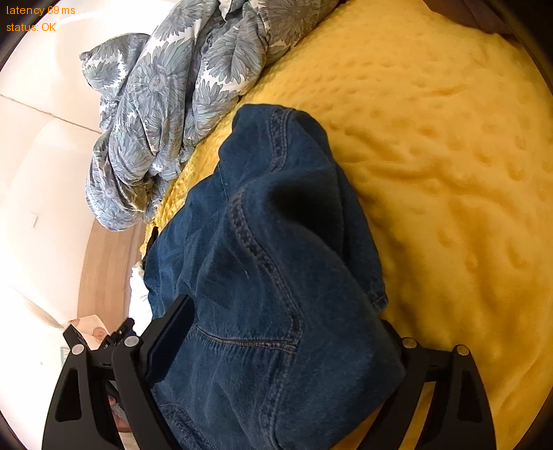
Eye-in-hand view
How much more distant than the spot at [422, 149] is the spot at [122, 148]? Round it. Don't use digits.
Twenty-six centimetres

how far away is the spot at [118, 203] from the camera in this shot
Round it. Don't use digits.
Forty-six centimetres

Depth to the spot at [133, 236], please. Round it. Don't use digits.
One hundred fifteen centimetres

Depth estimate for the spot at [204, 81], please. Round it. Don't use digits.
Twenty-six centimetres

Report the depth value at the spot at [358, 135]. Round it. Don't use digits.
Twelve centimetres

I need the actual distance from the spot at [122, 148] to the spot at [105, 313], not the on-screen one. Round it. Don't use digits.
Ninety-nine centimetres

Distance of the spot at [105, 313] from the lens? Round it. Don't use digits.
Eighty-six centimetres

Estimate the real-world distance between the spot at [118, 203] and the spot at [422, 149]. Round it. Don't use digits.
Sixty-two centimetres

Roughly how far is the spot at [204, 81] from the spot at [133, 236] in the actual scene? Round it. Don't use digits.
One hundred twenty centimetres

